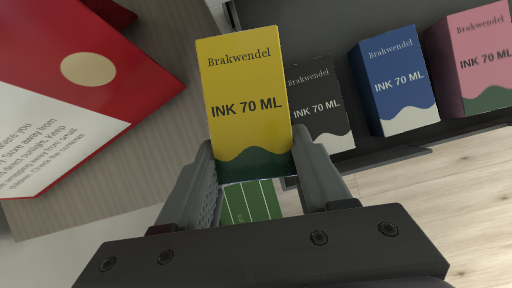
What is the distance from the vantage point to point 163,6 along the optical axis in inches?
12.05

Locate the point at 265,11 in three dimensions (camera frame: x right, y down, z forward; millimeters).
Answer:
(10, -138, 225)

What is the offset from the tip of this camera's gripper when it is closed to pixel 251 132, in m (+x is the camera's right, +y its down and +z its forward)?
(-0.003, -0.011, -0.023)

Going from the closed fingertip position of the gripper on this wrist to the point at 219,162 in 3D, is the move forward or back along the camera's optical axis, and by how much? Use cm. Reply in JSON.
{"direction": "back", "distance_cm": 2.1}

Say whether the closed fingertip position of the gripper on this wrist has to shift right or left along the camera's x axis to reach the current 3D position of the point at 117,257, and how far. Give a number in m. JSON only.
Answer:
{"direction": "left", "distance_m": 0.041}

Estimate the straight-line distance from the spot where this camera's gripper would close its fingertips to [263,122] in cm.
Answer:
3.0

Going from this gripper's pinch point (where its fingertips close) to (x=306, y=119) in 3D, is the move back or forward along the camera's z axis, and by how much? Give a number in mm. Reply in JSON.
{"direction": "forward", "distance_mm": 47}

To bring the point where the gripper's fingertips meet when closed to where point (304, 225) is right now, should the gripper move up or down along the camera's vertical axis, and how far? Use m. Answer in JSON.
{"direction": "down", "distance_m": 0.020}

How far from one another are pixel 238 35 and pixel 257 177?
0.280 ft

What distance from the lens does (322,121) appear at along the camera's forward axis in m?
0.200

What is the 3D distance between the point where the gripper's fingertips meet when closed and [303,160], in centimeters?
5.3

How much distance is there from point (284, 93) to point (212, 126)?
0.048m

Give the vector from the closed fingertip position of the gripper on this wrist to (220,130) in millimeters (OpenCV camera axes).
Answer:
(-21, -12, -22)

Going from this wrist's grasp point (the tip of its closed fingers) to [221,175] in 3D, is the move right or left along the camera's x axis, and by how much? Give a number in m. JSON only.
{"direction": "left", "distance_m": 0.021}

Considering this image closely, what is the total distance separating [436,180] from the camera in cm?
100.7

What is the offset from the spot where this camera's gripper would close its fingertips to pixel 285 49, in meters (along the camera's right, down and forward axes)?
(0.031, -0.103, 0.073)

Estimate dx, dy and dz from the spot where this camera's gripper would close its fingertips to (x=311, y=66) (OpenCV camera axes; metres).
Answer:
(0.051, -0.075, 0.043)

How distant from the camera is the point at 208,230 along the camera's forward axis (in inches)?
2.62

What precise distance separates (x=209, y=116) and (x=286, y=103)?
0.155 ft

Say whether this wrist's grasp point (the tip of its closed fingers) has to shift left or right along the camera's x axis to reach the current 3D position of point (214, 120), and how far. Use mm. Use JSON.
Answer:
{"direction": "left", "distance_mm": 25}
